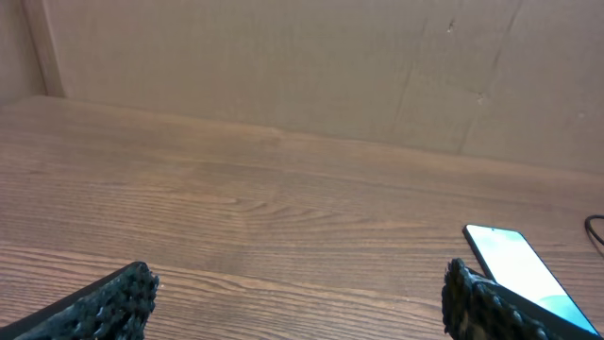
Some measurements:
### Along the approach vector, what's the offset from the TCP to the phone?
roughly 0.190 m

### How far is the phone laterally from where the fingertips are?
right by 0.236 m

